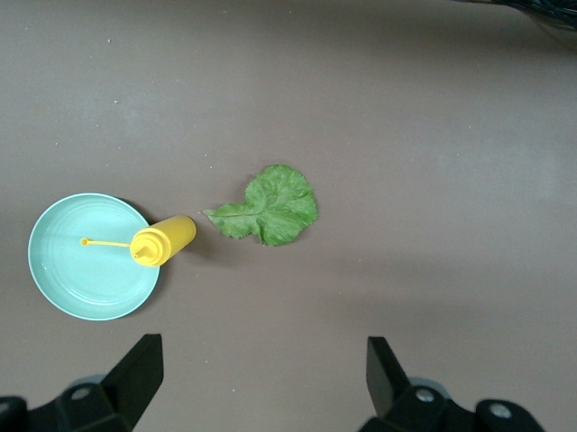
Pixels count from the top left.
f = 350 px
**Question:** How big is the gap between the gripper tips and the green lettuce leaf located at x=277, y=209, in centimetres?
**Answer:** 38.4 centimetres

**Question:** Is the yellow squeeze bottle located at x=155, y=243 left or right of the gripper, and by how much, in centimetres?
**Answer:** 14.8 centimetres left

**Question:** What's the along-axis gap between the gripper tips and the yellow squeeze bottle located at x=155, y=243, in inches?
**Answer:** 10.1 inches

